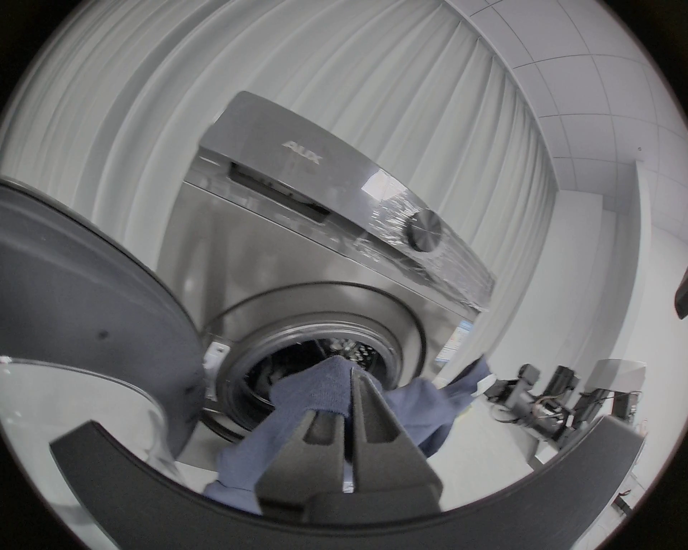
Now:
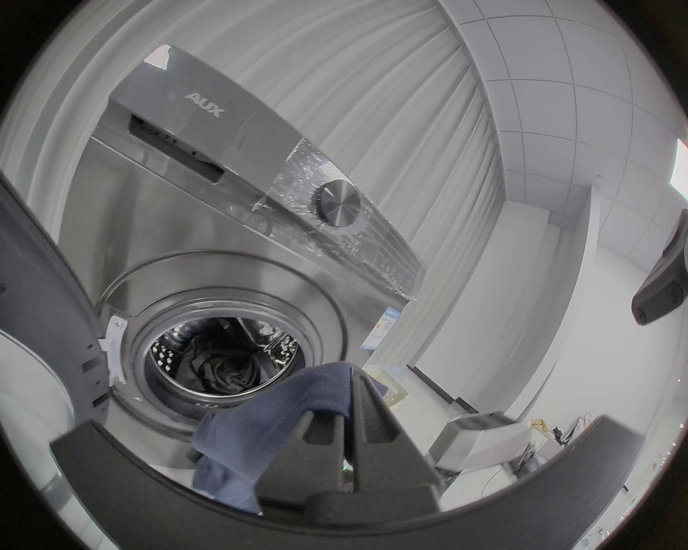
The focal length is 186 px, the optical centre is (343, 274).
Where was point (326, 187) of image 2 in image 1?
[414, 218]
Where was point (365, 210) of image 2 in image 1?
[444, 233]
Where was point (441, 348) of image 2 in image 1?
[504, 357]
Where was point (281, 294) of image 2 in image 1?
[374, 315]
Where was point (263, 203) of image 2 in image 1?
[364, 238]
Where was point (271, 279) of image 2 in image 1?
[367, 303]
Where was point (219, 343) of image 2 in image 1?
[295, 357]
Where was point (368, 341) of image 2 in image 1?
[443, 353]
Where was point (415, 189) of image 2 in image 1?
[468, 193]
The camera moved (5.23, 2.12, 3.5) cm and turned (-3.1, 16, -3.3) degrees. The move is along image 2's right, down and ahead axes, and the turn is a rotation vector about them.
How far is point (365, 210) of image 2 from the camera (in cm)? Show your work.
Same point in image 1: (444, 233)
Lens distortion: too large to triangulate
Depth ≈ 26.3 cm
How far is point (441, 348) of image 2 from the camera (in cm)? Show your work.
Same point in image 1: (504, 357)
Lens distortion: too large to triangulate
Depth ≈ 210.7 cm
